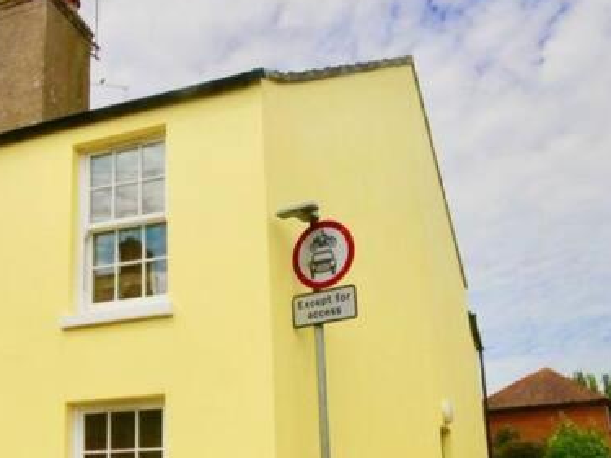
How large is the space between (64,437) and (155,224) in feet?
7.84

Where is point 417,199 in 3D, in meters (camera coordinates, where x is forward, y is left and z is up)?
(12.95, -1.60, 0.39)

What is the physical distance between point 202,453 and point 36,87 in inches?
221

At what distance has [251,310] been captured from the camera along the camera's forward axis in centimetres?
781

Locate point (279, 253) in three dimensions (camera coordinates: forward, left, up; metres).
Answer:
(8.16, 0.27, -0.25)

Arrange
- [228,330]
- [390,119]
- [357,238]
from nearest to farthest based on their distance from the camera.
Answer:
[228,330] < [357,238] < [390,119]

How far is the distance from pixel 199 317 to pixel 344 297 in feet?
4.71

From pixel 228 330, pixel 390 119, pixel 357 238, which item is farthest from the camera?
pixel 390 119

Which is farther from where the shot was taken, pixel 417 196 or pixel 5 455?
pixel 417 196

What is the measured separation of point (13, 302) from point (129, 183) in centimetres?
181

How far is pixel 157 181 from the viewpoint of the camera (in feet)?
29.3

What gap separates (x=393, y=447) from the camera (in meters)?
9.97

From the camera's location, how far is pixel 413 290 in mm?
11979

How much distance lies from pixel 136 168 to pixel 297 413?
3202mm

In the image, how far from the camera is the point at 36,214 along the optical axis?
9.18m

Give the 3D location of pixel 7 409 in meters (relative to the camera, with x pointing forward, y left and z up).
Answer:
(8.48, 3.15, -1.90)

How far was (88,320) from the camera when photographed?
8353 mm

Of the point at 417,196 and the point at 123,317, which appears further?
the point at 417,196

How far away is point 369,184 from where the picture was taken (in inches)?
435

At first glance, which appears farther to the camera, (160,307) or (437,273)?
(437,273)

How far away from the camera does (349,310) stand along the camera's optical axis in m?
7.56

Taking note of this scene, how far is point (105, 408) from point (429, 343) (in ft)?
17.7

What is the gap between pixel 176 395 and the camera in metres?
7.83
